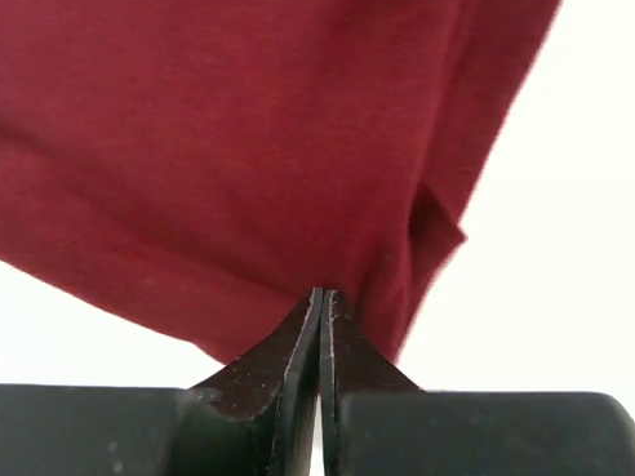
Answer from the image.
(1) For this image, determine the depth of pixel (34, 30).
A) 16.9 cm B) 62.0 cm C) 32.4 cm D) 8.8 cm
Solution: A) 16.9 cm
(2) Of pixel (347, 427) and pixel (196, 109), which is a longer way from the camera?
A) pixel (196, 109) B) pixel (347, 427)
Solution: A) pixel (196, 109)
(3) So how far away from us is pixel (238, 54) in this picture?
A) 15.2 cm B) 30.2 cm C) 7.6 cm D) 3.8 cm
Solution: A) 15.2 cm
